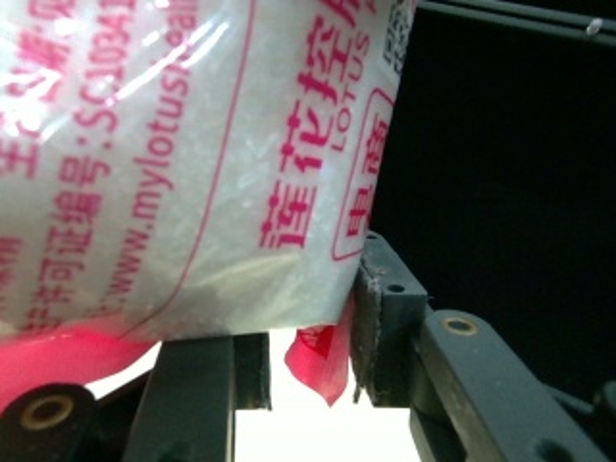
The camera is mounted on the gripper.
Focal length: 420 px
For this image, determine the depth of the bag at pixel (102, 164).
About 4.9 centimeters.

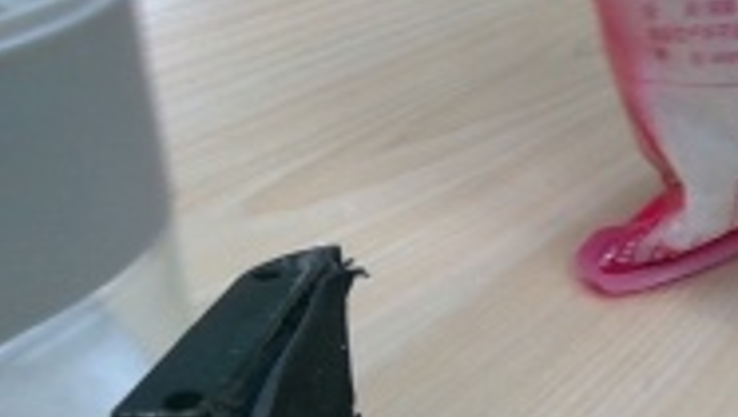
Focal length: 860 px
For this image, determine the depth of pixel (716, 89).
About 19.9 centimeters.

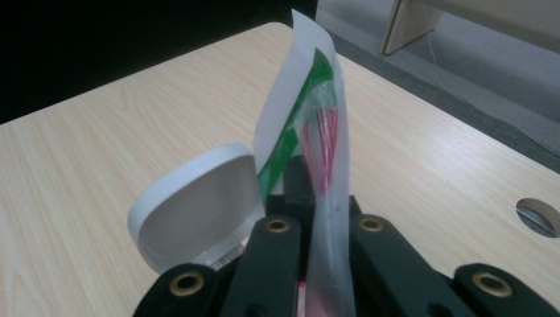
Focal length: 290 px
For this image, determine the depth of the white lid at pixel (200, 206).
About 14.4 centimeters.

